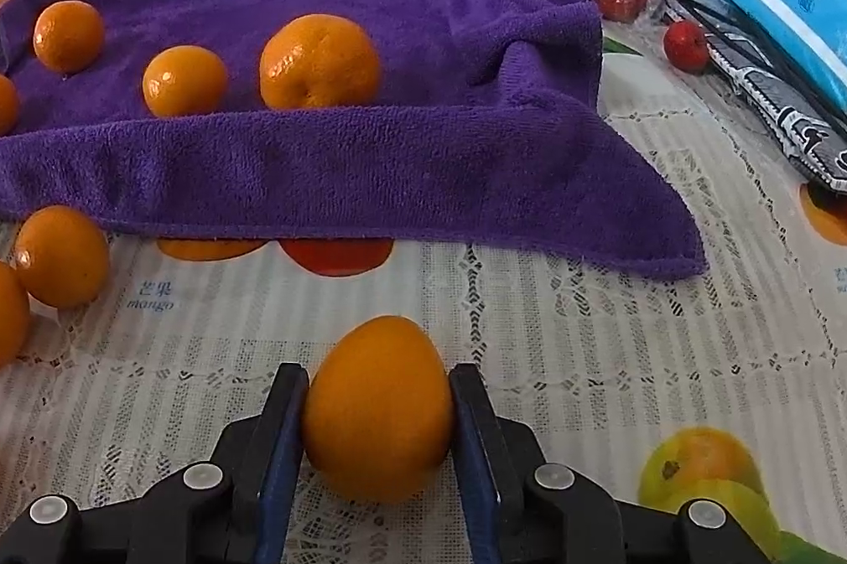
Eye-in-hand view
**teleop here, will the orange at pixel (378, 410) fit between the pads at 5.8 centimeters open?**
yes

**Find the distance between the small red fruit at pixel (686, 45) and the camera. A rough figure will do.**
It's roughly 9 inches from the lens.

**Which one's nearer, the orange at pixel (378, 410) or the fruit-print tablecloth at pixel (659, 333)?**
The orange is closer to the camera.

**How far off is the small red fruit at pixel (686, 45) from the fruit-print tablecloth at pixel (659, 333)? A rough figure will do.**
It's about 7 inches.

